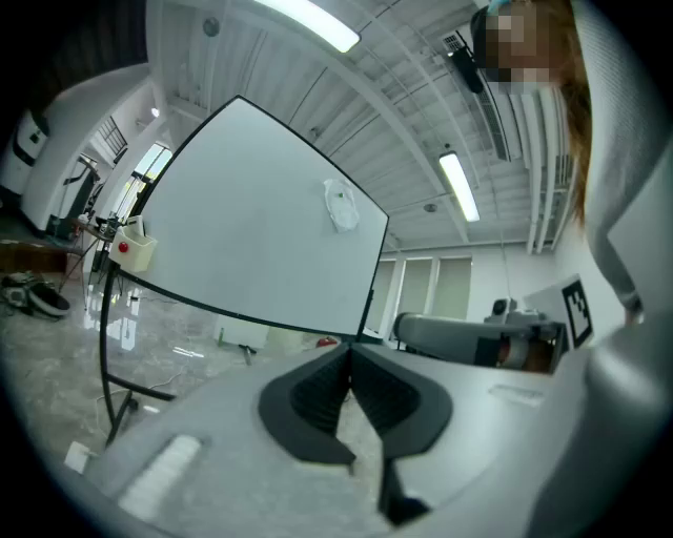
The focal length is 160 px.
Can you tell me which is farther away, the point at (457, 313) or the whiteboard at (252, 227)? Answer in JSON.
Answer: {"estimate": "point at (457, 313)"}
How far back from the lens is the point at (441, 233)? Answer in metres. Answer in JSON.
Answer: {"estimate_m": 2.73}
Depth of the point at (392, 184) from the viewer? Answer in metres. Answer in JSON.
Answer: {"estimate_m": 2.04}
Can you estimate how far the point at (273, 302) is from the point at (459, 249)? Answer in metres. Answer in JSON.
Answer: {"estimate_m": 3.35}
Please tell me the depth of the point at (273, 302) as seen from the camera. Answer in metres. Answer in JSON.
Answer: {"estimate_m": 0.59}
What's the z-distance of the point at (319, 240) from the camera? Answer in metres. Answer in JSON.
Answer: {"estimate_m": 0.72}
